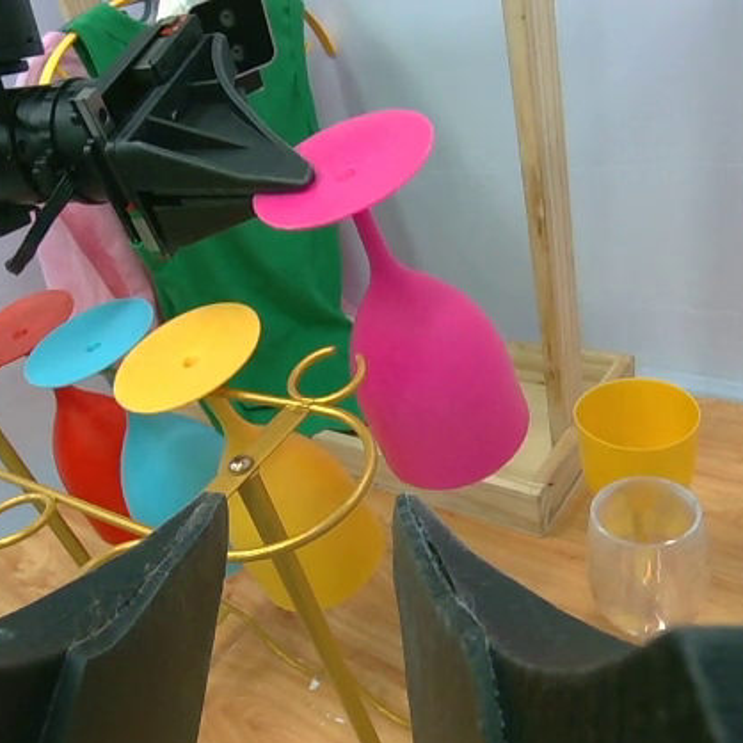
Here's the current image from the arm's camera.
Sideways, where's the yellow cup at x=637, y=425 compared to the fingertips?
233 mm right

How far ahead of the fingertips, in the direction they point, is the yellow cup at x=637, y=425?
254 mm

